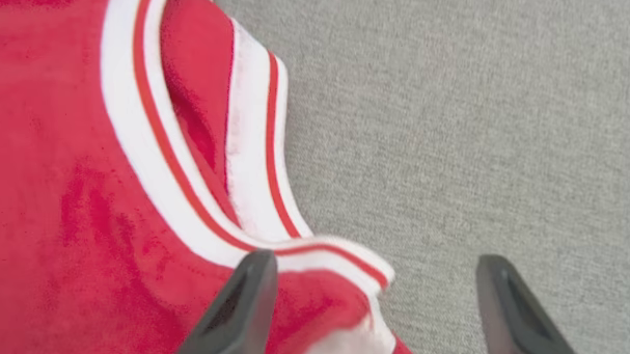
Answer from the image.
If you measured from the camera, would pixel column 429, row 171 or pixel column 163, row 243 be closer?
(A) pixel column 429, row 171
(B) pixel column 163, row 243
(B) pixel column 163, row 243
Find how much deeper pixel column 453, row 259 is than pixel column 63, row 81 in this image.
(A) 0.036m
(B) 0.018m
(A) 0.036m
Is the distance from the camera to pixel column 613, row 137 smaller than the distance from the camera to pixel column 627, row 7?
(A) No
(B) Yes
(B) Yes
What's the depth to pixel column 536, row 334?
(A) 0.080m
(B) 0.039m
(A) 0.080m
What's the spatial distance between pixel column 453, row 259 and pixel column 613, row 137?
(A) 0.354m
(B) 0.097m
(C) 0.185m
(B) 0.097m
